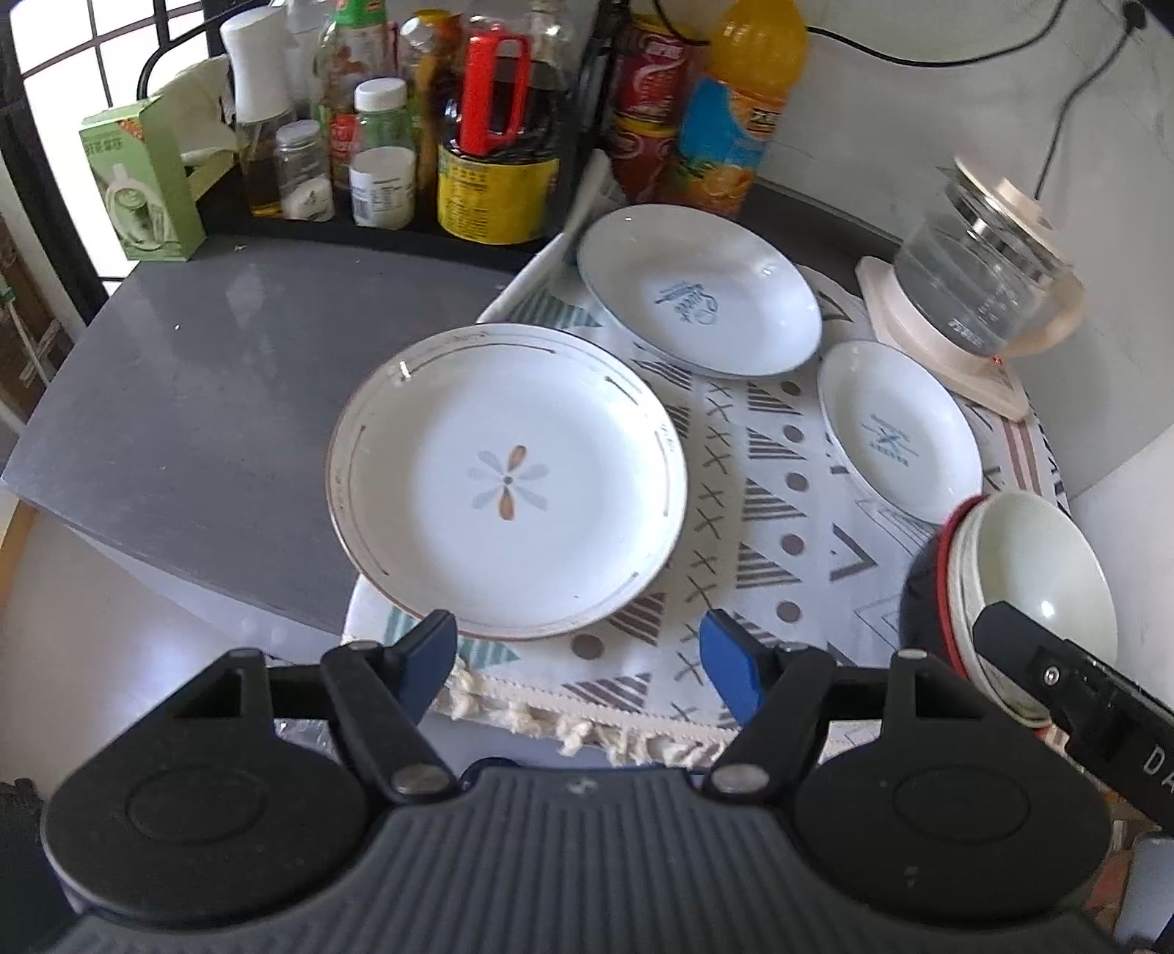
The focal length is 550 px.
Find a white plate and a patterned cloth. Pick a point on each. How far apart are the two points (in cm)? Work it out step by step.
White plate: at (507, 472), depth ≈ 32.7 cm
Patterned cloth: at (784, 544), depth ≈ 34.2 cm
Offset across the image ≈ 18.5 cm
Depth offset = 34.2 - 32.7 = 1.5 cm
Straight-line distance = sqrt(offset across the image^2 + depth offset^2) = sqrt(18.5^2 + 1.5^2) = 18.6 cm
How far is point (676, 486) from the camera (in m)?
0.31
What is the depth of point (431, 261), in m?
0.41
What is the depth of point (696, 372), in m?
0.38
